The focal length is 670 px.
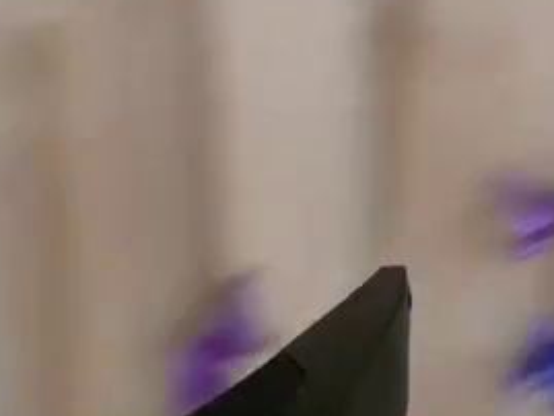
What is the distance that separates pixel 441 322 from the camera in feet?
0.583

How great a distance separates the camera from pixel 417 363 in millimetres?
181

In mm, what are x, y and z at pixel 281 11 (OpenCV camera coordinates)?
(1, -53, 181)

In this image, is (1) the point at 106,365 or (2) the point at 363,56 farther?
(1) the point at 106,365

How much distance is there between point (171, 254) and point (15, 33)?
75mm

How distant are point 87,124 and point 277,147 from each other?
54 millimetres

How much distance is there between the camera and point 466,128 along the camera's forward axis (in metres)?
0.169

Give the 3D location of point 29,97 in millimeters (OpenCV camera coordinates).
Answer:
(-67, -31, 206)

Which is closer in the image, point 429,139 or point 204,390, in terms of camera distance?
point 429,139

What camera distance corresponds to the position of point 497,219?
0.557ft

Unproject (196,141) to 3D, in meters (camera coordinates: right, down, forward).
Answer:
(-0.021, -0.019, 0.193)

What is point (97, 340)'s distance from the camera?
0.686 ft

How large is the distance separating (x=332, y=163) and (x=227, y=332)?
0.056 m

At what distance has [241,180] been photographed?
19.0 centimetres

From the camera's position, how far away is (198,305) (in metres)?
0.198

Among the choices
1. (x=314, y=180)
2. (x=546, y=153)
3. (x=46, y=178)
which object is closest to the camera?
(x=546, y=153)

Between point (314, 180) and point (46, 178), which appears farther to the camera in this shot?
point (46, 178)

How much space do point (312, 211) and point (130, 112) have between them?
57 millimetres

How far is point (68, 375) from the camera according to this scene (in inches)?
8.39

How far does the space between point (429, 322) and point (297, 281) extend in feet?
0.125

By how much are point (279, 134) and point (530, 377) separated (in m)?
0.095

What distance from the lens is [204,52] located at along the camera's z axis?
189 mm

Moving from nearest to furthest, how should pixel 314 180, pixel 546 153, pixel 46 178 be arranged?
pixel 546 153 < pixel 314 180 < pixel 46 178
